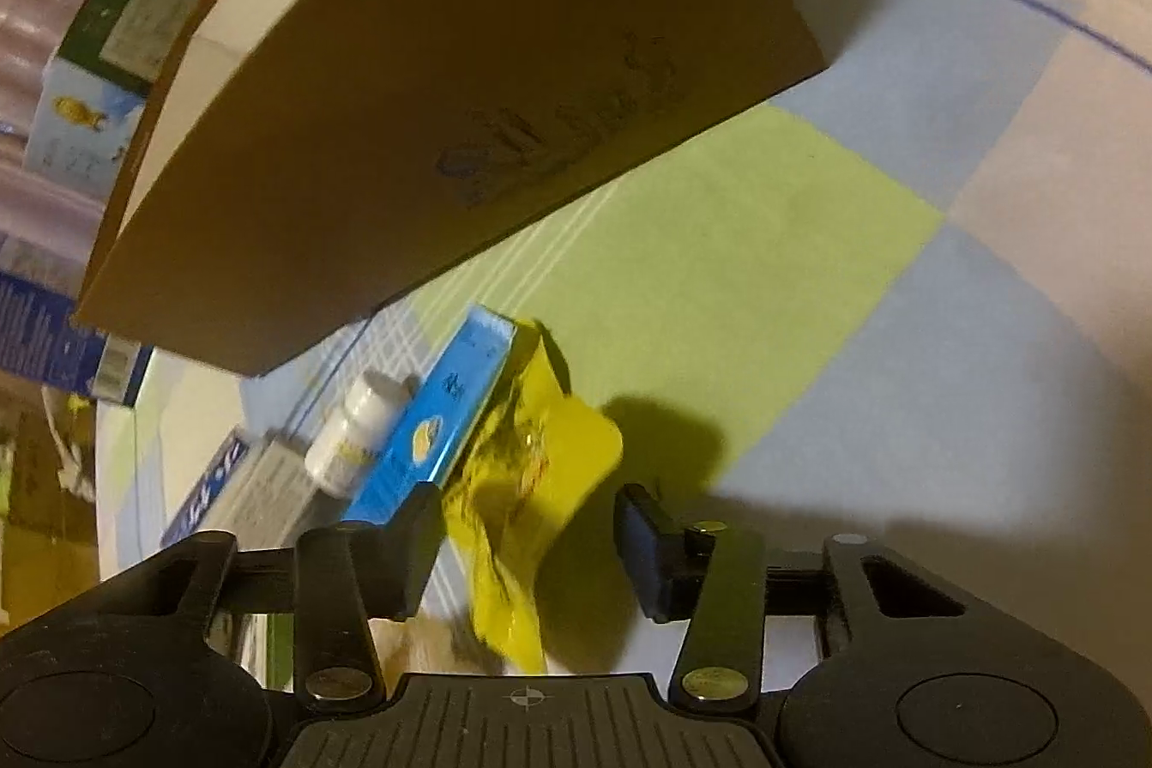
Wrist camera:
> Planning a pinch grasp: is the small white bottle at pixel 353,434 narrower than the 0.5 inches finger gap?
No.
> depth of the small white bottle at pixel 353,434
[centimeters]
23.9 centimeters.
